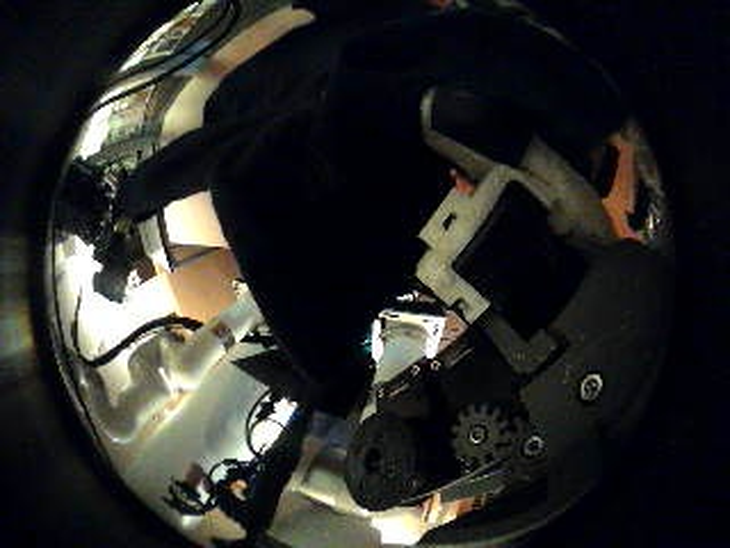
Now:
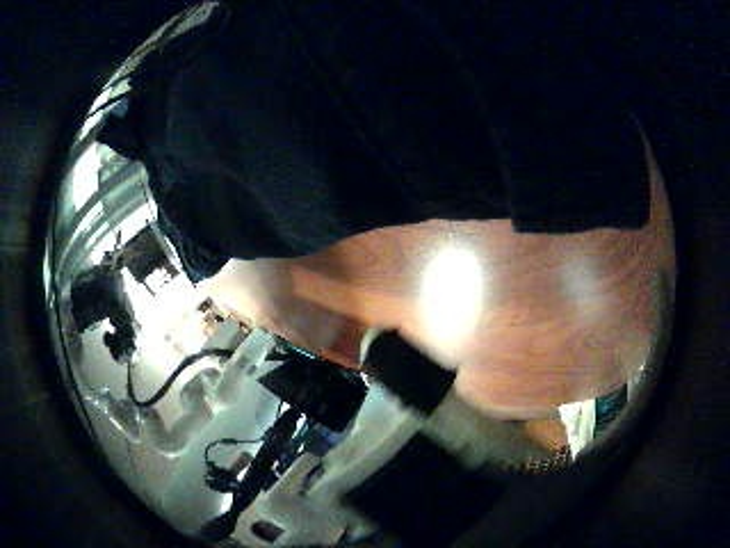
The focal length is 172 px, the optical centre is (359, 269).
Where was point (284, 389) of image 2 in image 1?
[265, 373]
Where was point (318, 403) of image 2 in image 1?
[311, 388]
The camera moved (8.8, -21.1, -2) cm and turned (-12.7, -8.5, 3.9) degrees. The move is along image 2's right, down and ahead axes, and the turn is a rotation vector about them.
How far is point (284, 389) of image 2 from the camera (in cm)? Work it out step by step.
Match in image 1: (265, 373)
Lens distortion: too large to triangulate
Estimated depth ≈ 48.7 cm
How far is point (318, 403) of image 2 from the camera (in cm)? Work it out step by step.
Match in image 1: (311, 388)
Lens distortion: too large to triangulate
Estimated depth ≈ 45.0 cm
